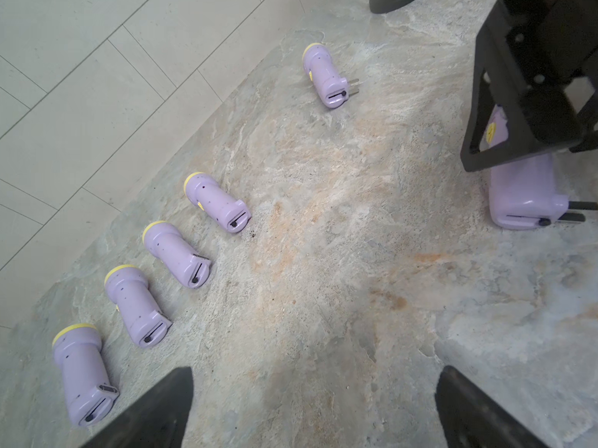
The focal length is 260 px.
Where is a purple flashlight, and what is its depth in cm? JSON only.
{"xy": [221, 206], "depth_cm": 30.8}
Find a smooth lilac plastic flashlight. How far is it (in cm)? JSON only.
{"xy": [188, 265], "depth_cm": 28.6}
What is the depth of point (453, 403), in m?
0.077
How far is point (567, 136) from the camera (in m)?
0.111
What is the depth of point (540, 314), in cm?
15.5
